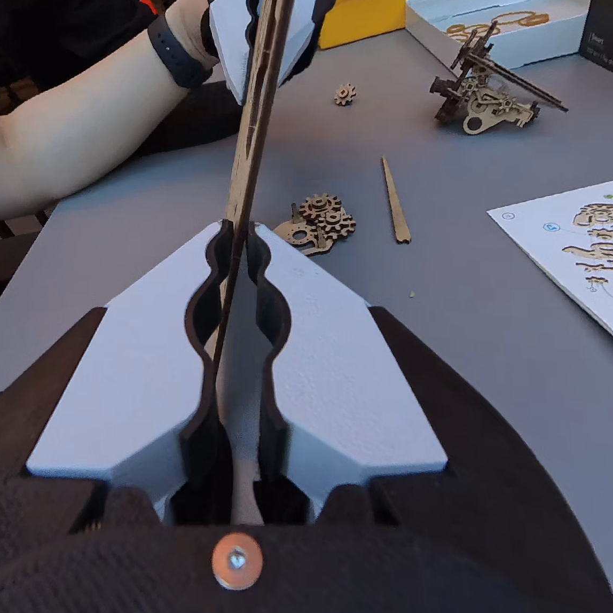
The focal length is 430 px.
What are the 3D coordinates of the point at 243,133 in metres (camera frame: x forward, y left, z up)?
(0.156, 0.026, 0.067)

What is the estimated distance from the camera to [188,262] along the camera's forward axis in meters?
0.106

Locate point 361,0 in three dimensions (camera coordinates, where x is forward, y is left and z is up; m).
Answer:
(0.501, -0.062, 0.374)

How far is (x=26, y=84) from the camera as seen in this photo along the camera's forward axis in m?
2.561

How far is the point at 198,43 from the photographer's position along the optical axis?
12.89 inches

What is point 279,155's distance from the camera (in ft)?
1.232

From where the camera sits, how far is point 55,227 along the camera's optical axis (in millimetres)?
350

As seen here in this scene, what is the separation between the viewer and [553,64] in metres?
0.410

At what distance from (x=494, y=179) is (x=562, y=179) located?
0.038 meters

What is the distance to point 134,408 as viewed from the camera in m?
0.072

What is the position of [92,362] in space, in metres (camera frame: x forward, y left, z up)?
(0.078, 0.042, -0.010)

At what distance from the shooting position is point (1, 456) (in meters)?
0.062

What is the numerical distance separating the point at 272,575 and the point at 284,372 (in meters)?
0.034

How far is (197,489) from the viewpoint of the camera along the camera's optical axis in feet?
0.578
